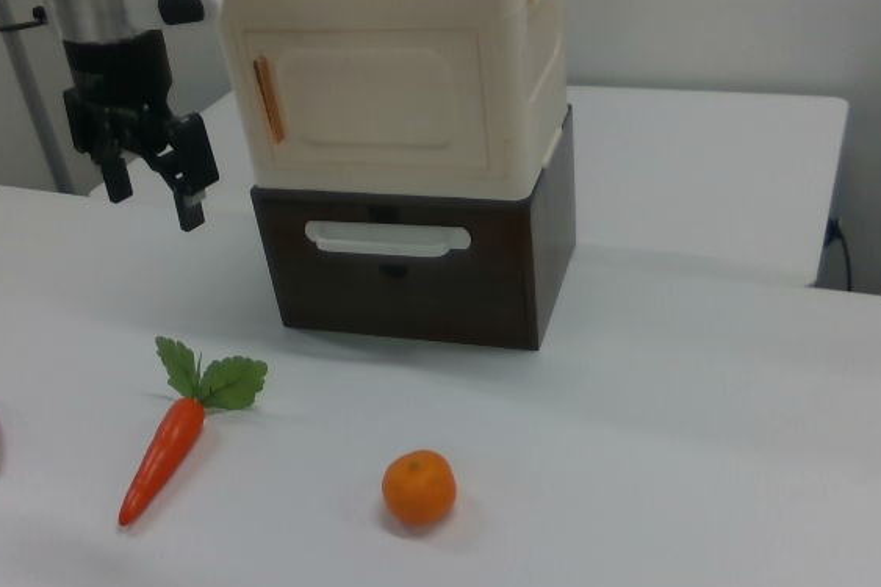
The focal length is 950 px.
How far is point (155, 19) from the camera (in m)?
0.70
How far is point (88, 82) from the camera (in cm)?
72.7
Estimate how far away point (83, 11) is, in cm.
68.5
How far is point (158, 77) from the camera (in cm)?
74.2
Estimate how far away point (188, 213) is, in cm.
79.0
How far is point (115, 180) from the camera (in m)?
0.84
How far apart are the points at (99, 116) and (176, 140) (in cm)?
9.5
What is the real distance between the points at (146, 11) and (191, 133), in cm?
9.7
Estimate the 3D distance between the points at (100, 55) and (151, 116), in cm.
6.1
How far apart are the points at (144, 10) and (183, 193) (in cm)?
15.1
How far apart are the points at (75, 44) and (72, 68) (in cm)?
1.8
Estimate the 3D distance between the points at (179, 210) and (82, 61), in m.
0.14
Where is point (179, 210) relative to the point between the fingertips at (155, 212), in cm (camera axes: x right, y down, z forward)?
3.1, 0.2, -4.3
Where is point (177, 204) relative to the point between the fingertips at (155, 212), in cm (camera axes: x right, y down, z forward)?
3.0, -0.3, -4.6
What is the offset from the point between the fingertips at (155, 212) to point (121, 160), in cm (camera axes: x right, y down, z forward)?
-3.2, -4.6, 0.7
